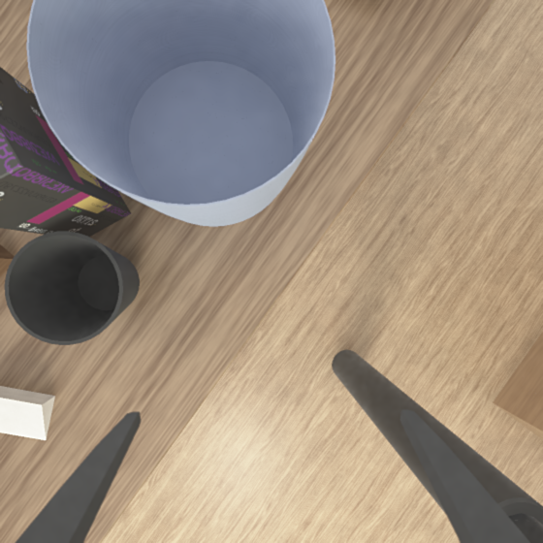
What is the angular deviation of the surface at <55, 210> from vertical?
0°
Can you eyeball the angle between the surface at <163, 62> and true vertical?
4°
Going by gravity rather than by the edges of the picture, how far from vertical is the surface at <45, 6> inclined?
0°
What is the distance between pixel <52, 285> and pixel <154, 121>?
19 centimeters
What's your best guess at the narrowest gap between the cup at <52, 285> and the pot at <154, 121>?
5 centimeters
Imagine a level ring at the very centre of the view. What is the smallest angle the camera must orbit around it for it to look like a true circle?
4°
